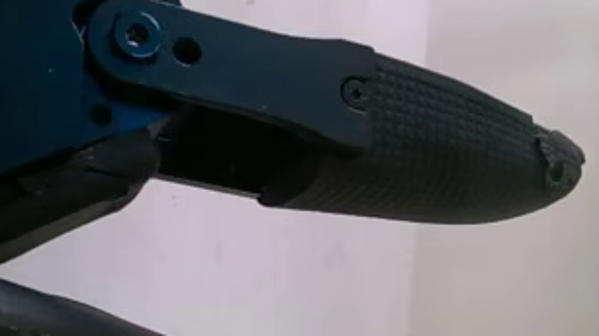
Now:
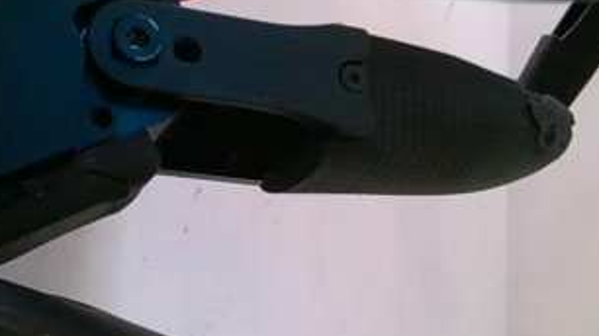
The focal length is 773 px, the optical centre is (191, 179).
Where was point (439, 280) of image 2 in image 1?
[345, 258]
